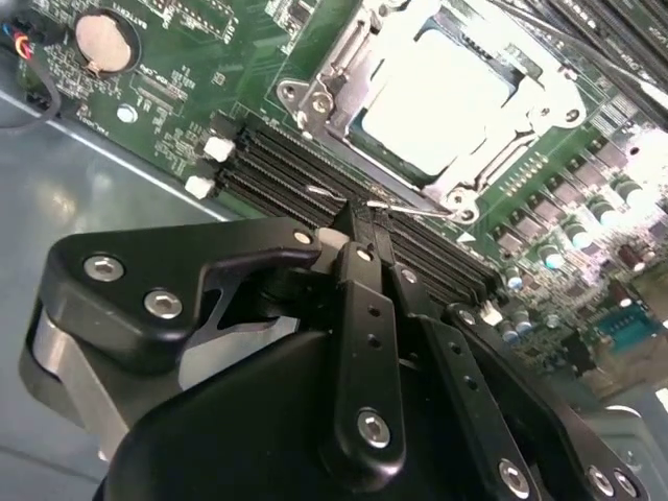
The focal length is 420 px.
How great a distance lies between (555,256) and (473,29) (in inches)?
4.13

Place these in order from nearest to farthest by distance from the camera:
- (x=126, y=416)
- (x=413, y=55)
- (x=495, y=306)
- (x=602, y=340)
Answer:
(x=126, y=416) < (x=413, y=55) < (x=495, y=306) < (x=602, y=340)

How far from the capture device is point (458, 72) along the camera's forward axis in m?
0.144

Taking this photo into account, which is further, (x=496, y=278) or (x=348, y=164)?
(x=496, y=278)

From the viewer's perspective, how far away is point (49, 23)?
151 mm

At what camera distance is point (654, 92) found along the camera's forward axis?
148 millimetres

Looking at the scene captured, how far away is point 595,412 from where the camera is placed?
198mm

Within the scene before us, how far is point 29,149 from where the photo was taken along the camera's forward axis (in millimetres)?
156

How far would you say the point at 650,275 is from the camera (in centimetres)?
19.3

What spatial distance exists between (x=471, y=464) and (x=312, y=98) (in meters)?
0.133

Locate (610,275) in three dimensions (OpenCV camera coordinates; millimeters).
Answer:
(135, 13, 199)

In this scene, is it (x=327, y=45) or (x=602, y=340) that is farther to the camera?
(x=602, y=340)

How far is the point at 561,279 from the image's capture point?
20.3 cm

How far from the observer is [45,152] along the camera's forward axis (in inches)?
6.26

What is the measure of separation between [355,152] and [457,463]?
127 millimetres

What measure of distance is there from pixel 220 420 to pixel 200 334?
0.110 feet

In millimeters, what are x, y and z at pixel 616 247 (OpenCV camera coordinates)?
(132, 0, 190)

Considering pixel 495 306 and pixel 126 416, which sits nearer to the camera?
pixel 126 416

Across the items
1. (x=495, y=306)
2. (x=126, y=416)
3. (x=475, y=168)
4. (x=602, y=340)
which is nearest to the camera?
(x=126, y=416)

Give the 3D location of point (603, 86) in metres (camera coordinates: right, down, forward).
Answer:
(0.099, -0.059, 0.150)

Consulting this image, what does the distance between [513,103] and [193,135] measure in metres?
0.127

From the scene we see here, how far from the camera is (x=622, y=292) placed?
0.195 m

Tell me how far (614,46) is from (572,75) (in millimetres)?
15
